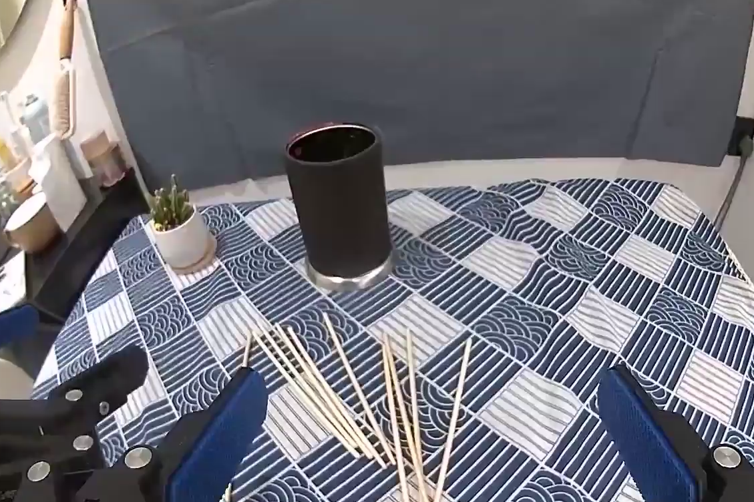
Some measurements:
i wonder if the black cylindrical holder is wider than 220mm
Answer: no
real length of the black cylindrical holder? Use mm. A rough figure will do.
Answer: 194mm
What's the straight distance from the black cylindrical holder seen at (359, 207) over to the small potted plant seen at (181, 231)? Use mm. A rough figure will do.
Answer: 252mm
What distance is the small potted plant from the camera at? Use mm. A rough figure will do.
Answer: 463mm
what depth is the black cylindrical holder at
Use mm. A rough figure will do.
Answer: 421mm
